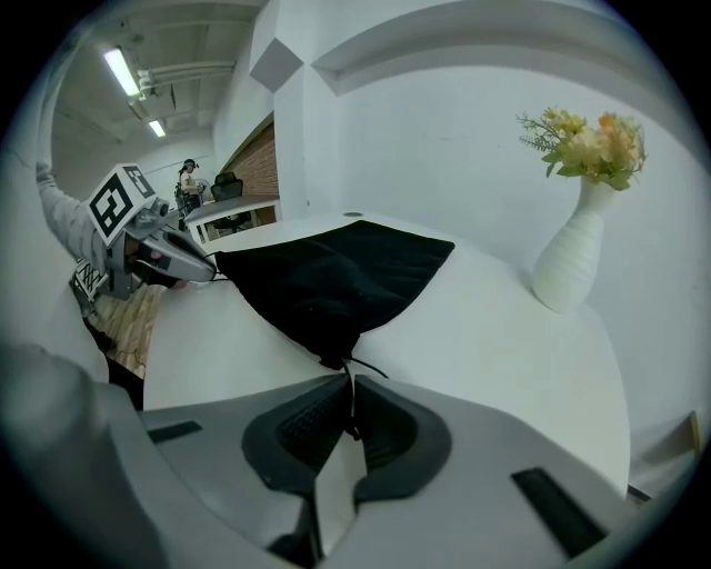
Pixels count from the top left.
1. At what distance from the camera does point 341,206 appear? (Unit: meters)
0.899 m.
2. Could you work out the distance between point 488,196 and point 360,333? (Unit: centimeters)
59.0 cm.
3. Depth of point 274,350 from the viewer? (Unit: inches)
5.0 in.
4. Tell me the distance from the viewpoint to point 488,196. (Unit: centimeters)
40.6 cm.
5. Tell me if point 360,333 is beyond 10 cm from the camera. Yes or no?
Yes.
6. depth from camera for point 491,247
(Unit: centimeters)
46.5 cm.
